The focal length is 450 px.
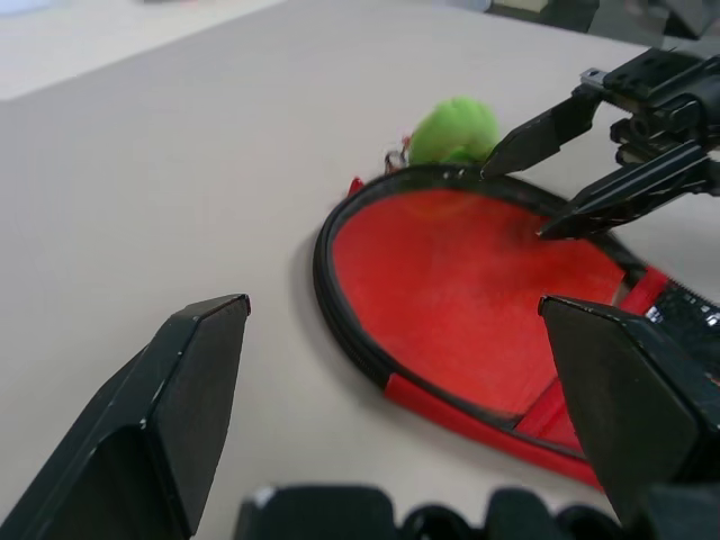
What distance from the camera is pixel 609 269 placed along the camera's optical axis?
0.233m

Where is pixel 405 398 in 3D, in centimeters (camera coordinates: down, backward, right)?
(4.9, -17.2, 1.8)

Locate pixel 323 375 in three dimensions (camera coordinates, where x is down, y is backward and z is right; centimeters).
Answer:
(4.3, -18.7, -1.5)

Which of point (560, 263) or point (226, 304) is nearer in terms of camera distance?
point (226, 304)

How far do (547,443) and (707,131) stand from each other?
0.508 feet

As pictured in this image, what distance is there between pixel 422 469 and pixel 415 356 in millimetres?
45

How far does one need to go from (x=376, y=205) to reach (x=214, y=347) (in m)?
0.191

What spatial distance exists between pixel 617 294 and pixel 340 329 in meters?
0.140

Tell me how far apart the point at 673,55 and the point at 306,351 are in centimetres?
22.3

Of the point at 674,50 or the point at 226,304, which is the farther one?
the point at 674,50

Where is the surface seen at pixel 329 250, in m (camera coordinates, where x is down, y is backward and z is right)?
(-0.011, -0.224, -0.015)

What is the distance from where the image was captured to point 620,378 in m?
0.073

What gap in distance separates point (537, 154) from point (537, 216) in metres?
0.037

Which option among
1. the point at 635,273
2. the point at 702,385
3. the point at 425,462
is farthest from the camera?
the point at 635,273

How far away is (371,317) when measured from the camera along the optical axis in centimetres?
20.2

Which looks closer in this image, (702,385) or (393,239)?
(702,385)

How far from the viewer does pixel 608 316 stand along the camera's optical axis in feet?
0.258

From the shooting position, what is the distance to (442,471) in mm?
162

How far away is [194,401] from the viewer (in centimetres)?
7.0

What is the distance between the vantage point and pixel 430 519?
2.41 inches

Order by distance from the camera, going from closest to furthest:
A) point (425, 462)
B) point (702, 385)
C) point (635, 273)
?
point (702, 385)
point (425, 462)
point (635, 273)

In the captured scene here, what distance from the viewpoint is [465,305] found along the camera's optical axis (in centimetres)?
21.4

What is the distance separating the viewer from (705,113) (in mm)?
190
